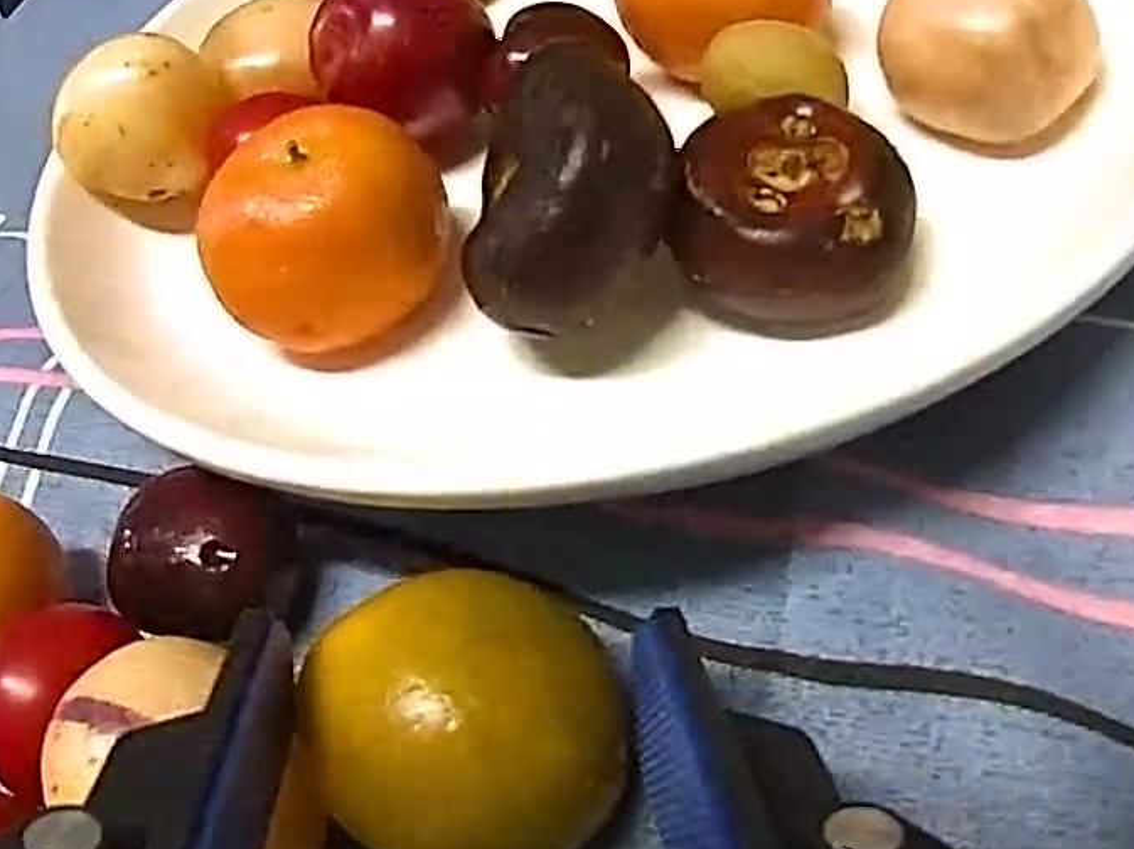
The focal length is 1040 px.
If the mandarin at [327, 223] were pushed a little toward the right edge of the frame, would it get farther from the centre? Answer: No.
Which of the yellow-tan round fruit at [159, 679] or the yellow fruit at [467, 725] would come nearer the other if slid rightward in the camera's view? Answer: The yellow-tan round fruit.
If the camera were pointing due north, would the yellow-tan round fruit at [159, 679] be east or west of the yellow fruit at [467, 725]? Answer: West.
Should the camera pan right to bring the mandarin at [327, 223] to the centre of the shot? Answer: No.
